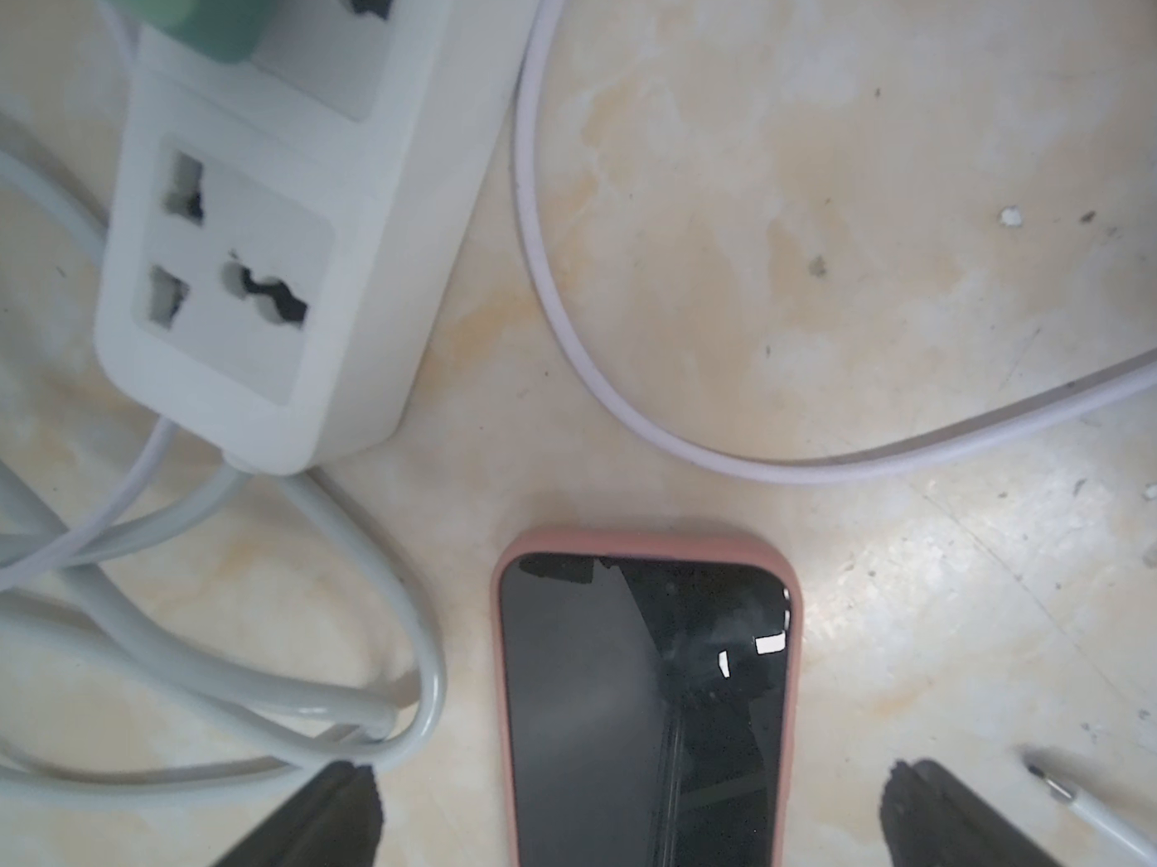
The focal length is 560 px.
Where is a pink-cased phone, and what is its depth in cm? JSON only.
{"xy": [646, 710], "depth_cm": 13.8}
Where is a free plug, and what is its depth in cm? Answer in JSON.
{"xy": [1048, 781], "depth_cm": 13.3}
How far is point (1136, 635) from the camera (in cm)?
12.5
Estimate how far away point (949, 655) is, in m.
0.131
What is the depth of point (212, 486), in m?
0.125
